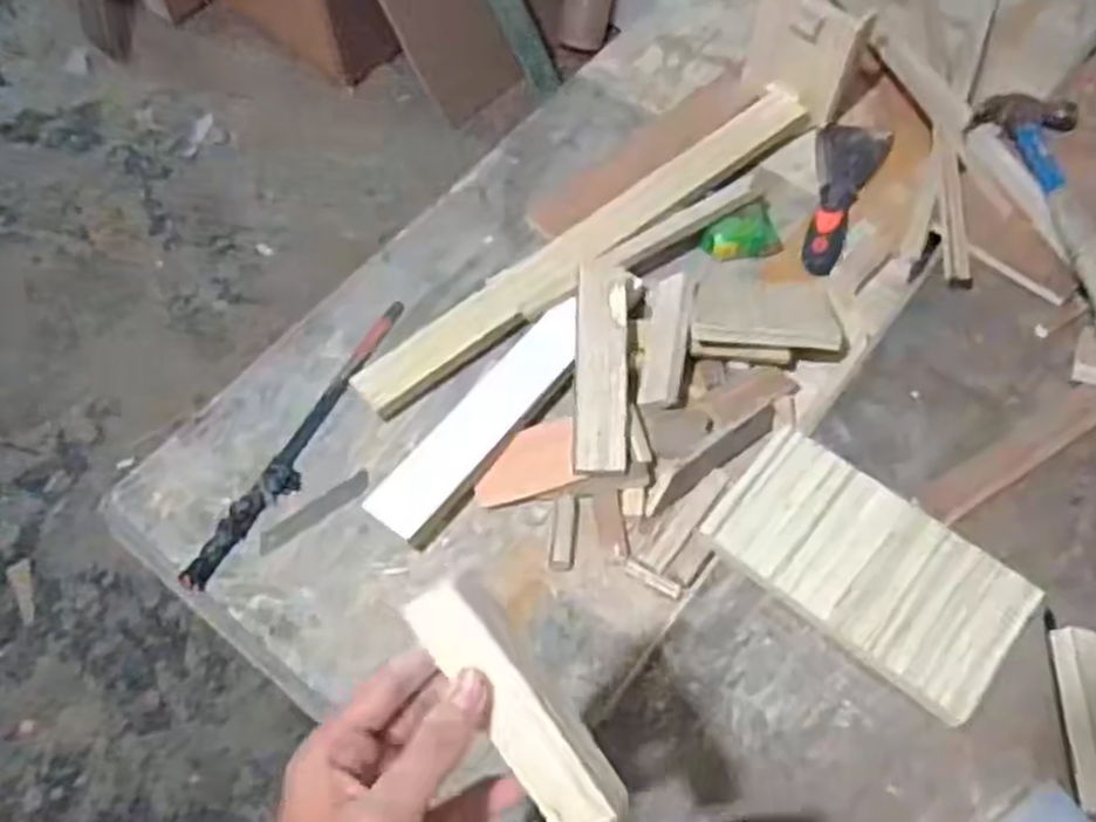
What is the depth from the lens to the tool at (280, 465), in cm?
76.5
